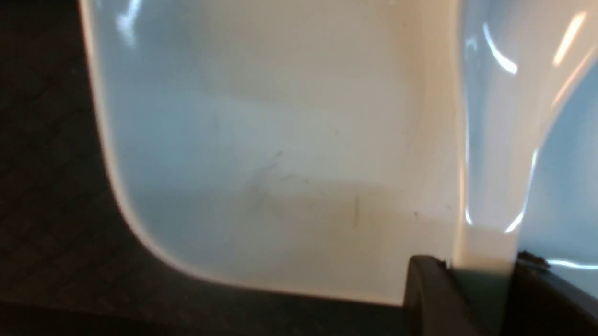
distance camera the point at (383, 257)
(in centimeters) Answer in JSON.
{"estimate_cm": 14.2}
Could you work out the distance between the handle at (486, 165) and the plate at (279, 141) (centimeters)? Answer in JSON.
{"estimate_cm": 6.0}
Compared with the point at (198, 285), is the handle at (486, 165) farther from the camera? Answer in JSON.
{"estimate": false}
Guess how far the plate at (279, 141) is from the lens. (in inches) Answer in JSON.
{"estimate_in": 4.9}
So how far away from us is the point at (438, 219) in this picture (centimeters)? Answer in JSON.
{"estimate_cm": 13.6}
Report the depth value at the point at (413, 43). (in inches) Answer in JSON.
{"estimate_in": 4.5}
